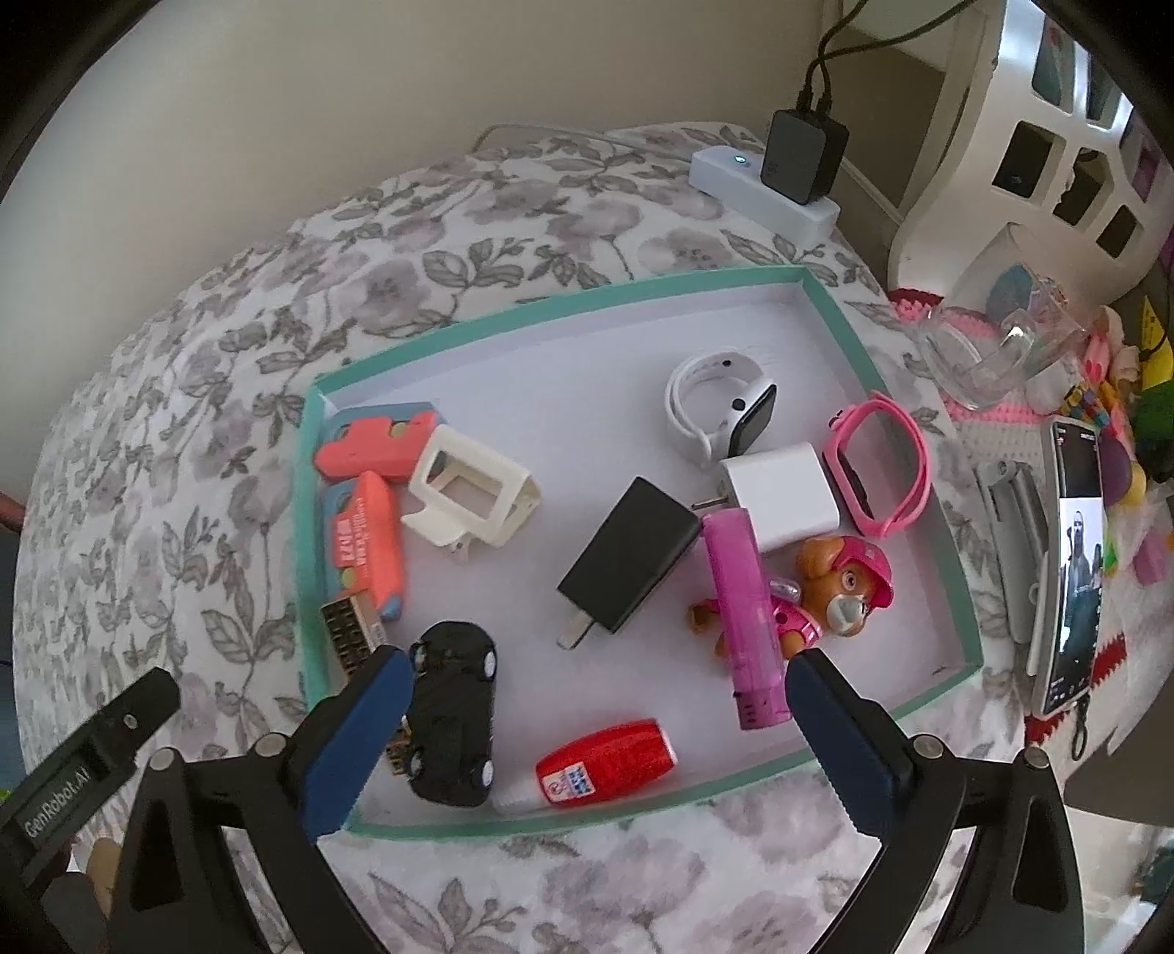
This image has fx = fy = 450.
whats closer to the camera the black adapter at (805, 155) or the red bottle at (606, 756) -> The red bottle.
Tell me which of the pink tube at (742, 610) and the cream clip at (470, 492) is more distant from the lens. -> The cream clip.
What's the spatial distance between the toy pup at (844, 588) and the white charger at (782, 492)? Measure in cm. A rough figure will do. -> 5 centimeters.
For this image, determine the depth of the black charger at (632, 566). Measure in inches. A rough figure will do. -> 6 inches.
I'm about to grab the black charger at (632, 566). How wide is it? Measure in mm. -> 28 millimeters.
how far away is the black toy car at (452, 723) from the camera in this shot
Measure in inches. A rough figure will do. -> 6 inches.
